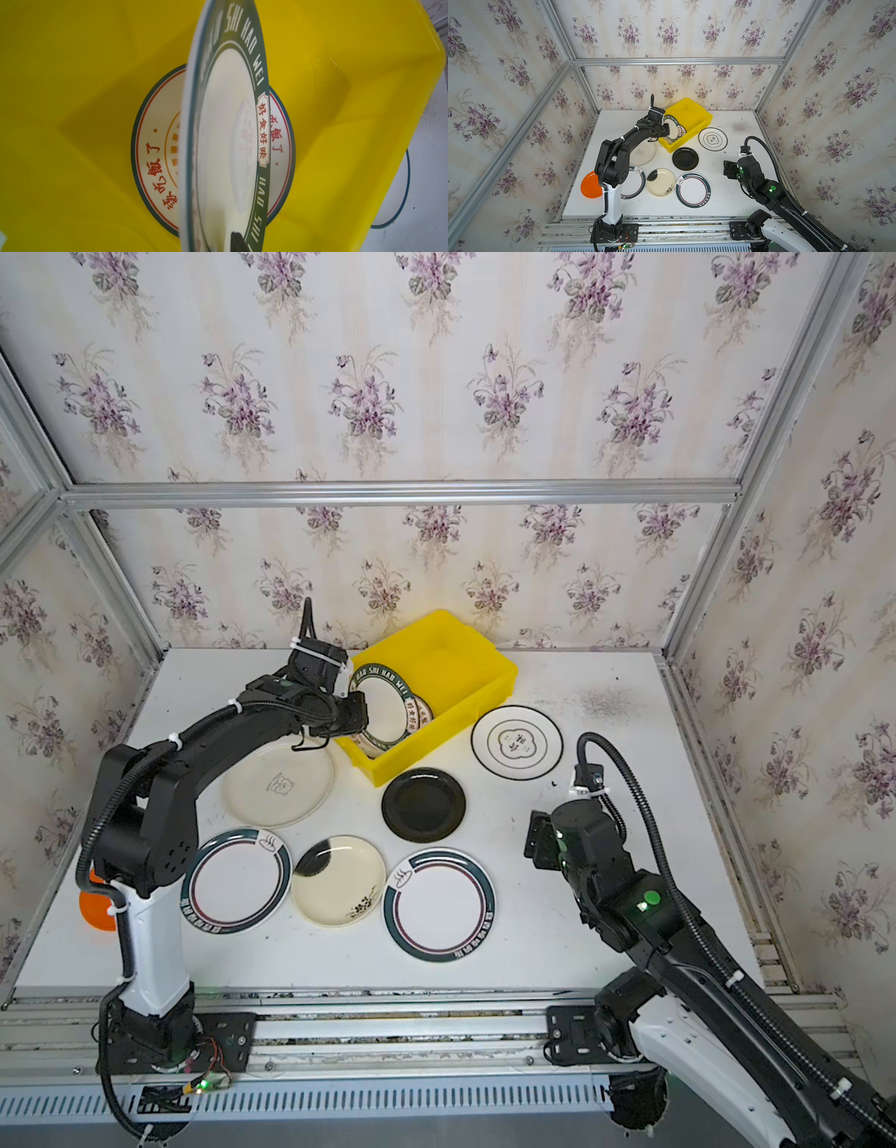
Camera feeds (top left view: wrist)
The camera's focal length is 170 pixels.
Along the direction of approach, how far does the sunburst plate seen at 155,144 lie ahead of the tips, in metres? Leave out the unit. 0.079
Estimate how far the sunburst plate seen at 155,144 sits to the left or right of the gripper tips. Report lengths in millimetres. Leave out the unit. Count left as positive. 58
